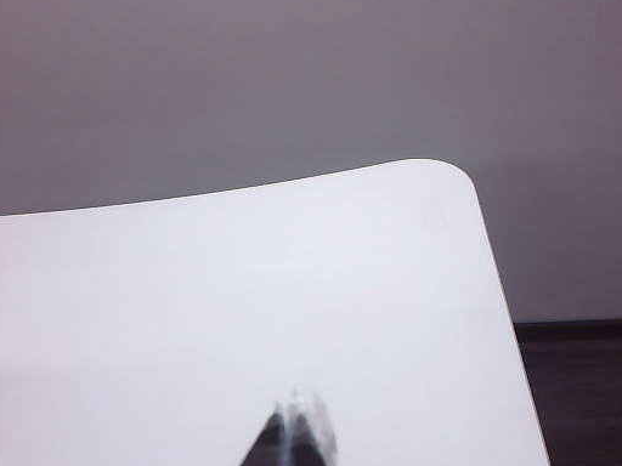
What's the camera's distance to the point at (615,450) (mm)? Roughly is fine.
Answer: Roughly 949 millimeters.
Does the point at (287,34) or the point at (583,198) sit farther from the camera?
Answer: The point at (583,198).
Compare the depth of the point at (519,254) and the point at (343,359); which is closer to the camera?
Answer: The point at (343,359).
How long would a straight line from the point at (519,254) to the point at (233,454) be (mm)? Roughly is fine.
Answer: Roughly 776 millimeters.
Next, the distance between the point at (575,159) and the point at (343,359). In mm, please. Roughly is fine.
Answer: Roughly 636 millimeters.
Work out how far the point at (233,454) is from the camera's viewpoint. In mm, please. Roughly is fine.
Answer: Roughly 302 millimeters.
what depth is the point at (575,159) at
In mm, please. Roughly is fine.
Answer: Roughly 815 millimeters.
